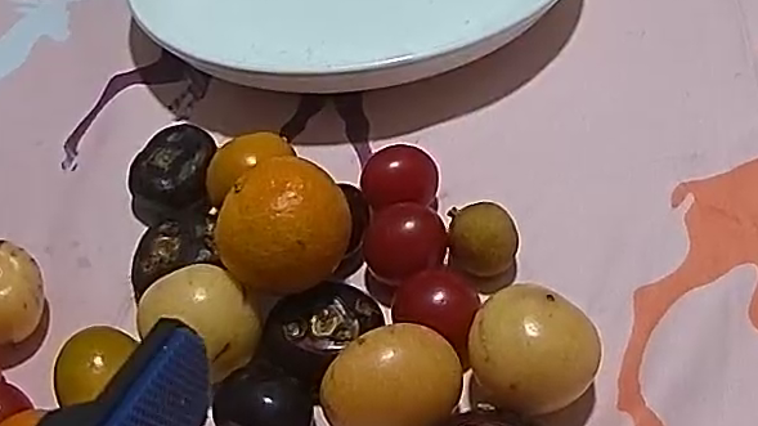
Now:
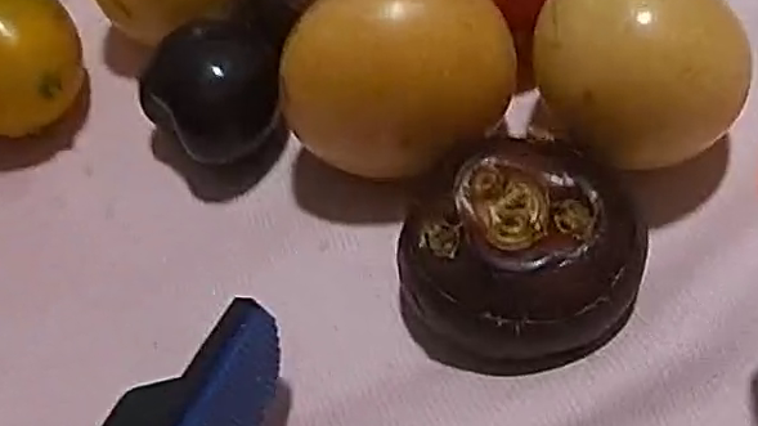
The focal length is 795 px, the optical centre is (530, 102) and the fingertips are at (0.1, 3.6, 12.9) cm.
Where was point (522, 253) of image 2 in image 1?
out of view
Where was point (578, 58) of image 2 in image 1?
[503, 366]
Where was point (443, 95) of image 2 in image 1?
[429, 400]
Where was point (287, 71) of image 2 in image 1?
[332, 402]
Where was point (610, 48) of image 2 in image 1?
[521, 357]
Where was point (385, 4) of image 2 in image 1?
[383, 353]
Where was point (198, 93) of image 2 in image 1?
[259, 416]
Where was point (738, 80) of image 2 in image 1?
[594, 355]
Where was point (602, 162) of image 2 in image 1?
[524, 415]
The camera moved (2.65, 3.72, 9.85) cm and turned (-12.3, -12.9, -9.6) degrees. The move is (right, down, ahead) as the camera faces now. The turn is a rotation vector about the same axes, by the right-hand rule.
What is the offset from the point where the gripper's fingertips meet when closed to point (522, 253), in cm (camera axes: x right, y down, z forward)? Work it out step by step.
Same point in image 1: out of view, so can't triangulate
Depth by eye ~ 12.4 cm
Right of the camera = (x - centre x) * depth / focal length = (522 - 530) * 12.4 / 795 = -0.1 cm
Down from the camera = (y - centre y) * depth / focal length = (253 - 102) * 12.4 / 795 = 2.4 cm
Offset = (right, down, depth) - fingertips = (-0.1, 2.4, 12.4) - (0.1, 3.6, 12.9) = (-0.2, -1.2, -0.5) cm
If I closed now, would that point be between the fingertips? maybe
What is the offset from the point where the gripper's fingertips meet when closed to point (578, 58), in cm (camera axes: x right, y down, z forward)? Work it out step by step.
Same point in image 1: (503, 366)
Lens distortion: too large to triangulate
Depth by eye ~ 13.6 cm
Right of the camera = (x - centre x) * depth / focal length = (578 - 530) * 13.6 / 795 = 0.8 cm
Down from the camera = (y - centre y) * depth / focal length = (58 - 102) * 13.6 / 795 = -0.8 cm
Offset = (right, down, depth) - fingertips = (0.8, -0.8, 13.6) - (0.1, 3.6, 12.9) = (0.7, -4.4, 0.7) cm
If I closed now, would that point be between the fingertips? no
